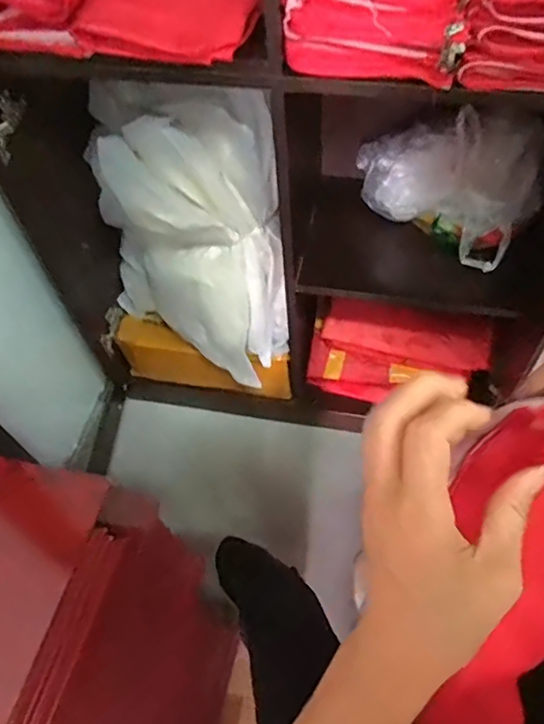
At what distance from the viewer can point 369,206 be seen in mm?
1051

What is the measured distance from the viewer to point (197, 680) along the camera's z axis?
0.84 meters

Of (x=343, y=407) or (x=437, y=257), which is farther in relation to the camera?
(x=343, y=407)

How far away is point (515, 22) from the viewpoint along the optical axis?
0.57 meters

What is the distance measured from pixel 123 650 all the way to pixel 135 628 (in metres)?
0.03

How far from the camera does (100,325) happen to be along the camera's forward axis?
1.14 meters

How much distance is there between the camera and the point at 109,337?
3.820ft

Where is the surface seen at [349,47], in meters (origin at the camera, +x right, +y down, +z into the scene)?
(0.084, -0.335, 0.614)

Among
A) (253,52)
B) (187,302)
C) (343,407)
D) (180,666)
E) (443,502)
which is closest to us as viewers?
(443,502)

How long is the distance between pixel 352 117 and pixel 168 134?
0.37 m

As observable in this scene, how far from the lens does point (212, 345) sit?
1.06 m

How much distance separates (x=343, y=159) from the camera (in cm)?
106.3

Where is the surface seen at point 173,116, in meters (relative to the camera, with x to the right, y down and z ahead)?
(-0.150, -0.375, 0.885)

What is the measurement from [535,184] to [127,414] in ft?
3.08

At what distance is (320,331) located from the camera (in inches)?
45.31

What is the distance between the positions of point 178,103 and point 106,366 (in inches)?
21.99

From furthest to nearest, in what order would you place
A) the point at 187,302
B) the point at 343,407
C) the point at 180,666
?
1. the point at 343,407
2. the point at 187,302
3. the point at 180,666

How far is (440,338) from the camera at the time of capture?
1.11 meters

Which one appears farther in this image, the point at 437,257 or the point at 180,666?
the point at 437,257

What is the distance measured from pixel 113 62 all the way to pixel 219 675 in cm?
88.1

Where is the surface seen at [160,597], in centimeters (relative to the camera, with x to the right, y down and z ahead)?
(-17.6, 37.3, 86.9)

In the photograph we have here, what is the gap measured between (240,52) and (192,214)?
0.976 feet

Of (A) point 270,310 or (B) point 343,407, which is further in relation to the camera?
(B) point 343,407
